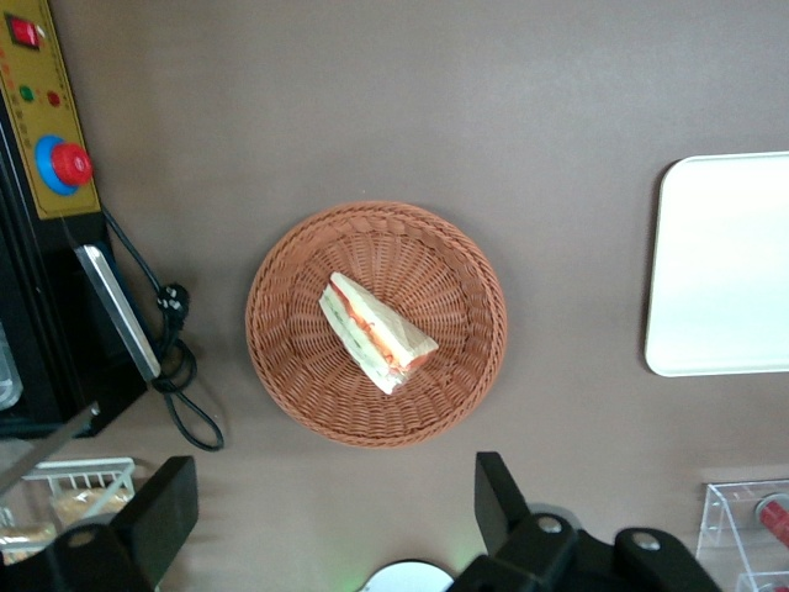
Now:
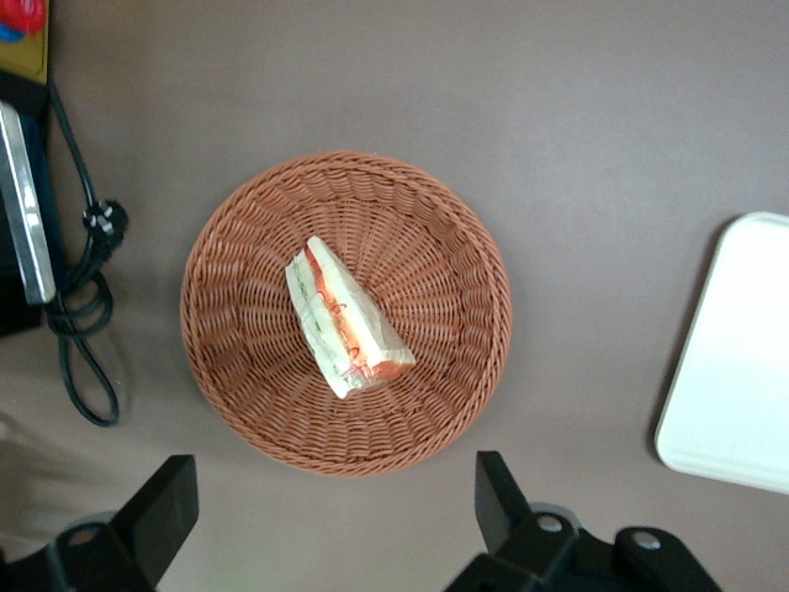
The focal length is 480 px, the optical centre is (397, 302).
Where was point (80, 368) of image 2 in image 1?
[185, 412]
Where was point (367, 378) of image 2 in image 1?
[404, 374]
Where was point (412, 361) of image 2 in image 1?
[435, 347]
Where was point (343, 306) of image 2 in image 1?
[372, 324]
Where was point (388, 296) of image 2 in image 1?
[404, 301]
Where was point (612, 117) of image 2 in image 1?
[547, 111]
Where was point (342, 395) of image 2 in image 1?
[388, 392]
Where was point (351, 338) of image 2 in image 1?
[385, 348]
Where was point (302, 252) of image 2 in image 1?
[329, 286]
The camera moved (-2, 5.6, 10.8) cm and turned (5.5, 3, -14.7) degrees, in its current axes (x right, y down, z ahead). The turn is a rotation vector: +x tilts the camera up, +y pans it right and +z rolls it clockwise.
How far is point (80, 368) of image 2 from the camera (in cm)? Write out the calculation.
Match in image 1: (185, 412)
Lens distortion: small
With the camera's turn undone = (185, 412) rotated by (-5.5, -3, 14.7) degrees = (121, 401)
Parallax in x = 121 - 80 = 41 px
Pixels from centre = 121 - 397 = -276 px
Depth = (focal length * move right - pixels from centre * move ahead) / parallax = (480 * (-2) - (-276) * 10.8) / 41 = (-960 - (-2980.8)) / 41 = 2020.8 / 41 = 49.3 cm
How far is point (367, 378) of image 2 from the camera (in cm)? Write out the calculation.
Match in image 1: (404, 374)
Lens distortion: small
With the camera's turn undone = (404, 374) rotated by (-5.5, -3, 14.7) degrees = (354, 418)
Parallax in y = 418 - 378 = 40 px
Pixels from centre = 418 - 302 = 116 px
Depth = (focal length * move down - pixels from centre * move ahead) / parallax = (480 * 5.6 - 116 * 10.8) / 40 = (2688 - 1252.8) / 40 = 1435.2 / 40 = 35.9 cm
